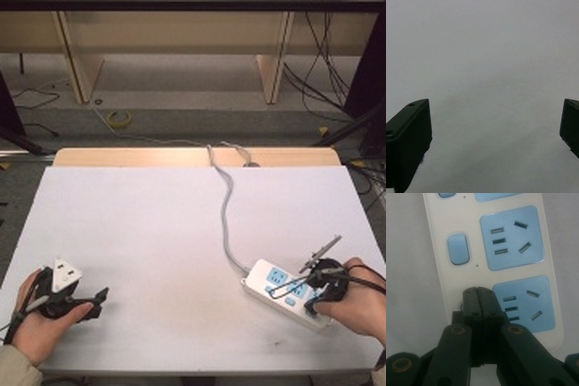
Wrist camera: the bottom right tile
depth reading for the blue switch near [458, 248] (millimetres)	106
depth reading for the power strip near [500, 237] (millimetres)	104
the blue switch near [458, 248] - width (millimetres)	11
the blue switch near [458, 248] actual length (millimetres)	18
